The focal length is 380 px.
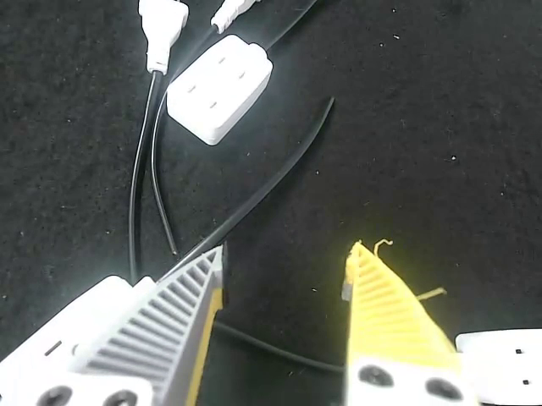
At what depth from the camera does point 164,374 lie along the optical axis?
76mm

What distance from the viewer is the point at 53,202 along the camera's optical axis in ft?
0.528

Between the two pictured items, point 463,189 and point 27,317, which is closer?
point 27,317

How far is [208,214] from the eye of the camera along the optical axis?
0.171 m

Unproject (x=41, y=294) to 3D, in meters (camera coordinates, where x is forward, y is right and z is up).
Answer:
(0.148, -0.084, -0.037)

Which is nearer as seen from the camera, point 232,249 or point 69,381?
point 69,381

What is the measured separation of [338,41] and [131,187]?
143mm

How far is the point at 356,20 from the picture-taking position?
0.756 ft

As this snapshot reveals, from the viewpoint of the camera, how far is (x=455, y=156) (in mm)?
207

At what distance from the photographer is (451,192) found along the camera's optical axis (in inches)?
7.82

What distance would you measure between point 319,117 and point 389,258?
7.8 cm

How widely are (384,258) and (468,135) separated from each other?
92mm

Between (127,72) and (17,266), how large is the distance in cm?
10.0

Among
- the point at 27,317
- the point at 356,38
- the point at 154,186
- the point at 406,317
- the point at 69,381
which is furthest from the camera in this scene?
the point at 356,38

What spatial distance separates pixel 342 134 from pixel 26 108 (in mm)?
150

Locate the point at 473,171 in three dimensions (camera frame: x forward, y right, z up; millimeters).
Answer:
(206, 113, 15)

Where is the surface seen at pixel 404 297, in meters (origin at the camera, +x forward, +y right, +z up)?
(0.103, 0.038, -0.026)

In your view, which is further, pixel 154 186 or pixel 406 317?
pixel 154 186

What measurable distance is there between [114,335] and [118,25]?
0.553 ft

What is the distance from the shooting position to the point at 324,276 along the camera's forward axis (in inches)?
6.73

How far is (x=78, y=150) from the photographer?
17.1 centimetres

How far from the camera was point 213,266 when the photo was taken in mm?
114

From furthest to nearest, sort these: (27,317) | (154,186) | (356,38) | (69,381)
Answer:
(356,38) → (154,186) → (27,317) → (69,381)
